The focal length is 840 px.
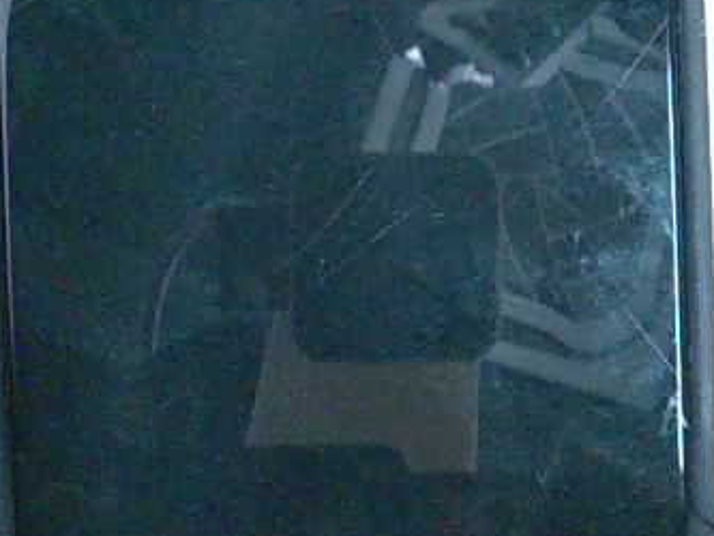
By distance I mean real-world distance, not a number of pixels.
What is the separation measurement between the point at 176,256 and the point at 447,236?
3.0 cm

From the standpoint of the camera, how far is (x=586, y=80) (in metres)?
0.09

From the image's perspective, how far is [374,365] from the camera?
94 mm

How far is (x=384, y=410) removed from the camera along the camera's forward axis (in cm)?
9.4

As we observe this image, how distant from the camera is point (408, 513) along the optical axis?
9.4 centimetres

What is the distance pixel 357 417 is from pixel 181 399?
20mm

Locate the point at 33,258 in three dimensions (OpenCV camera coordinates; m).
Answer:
(-0.036, -0.001, 0.094)

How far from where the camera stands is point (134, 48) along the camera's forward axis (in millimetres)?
94

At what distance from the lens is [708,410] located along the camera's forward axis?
94 mm

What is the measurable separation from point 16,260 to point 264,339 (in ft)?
0.10

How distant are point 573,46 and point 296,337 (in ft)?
0.15

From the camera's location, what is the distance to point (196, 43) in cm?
9.3

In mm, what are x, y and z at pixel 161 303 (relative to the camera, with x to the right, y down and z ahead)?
(-22, 4, 94)

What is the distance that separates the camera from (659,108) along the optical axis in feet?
0.30

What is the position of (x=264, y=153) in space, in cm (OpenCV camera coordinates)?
(-1.0, -1.3, 9.3)

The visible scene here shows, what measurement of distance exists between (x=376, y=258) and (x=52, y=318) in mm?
37

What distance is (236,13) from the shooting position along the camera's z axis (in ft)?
0.31
